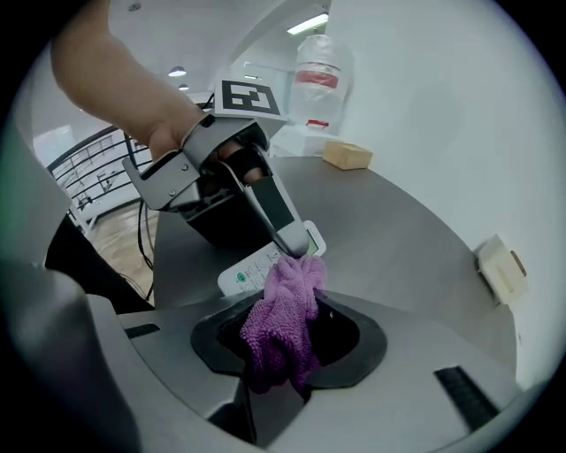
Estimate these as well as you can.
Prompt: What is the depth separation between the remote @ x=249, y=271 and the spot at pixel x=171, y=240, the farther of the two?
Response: 37 mm

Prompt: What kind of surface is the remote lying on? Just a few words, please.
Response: A smooth grey tabletop

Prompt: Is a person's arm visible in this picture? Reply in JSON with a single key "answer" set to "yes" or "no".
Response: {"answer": "yes"}

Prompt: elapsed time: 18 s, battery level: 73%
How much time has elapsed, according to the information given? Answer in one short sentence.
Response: The elapsed time is 18 s.

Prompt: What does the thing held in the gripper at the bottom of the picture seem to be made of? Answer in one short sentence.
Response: It seems to be made of a soft, fuzzy fabric, like microfiber or terry cloth.

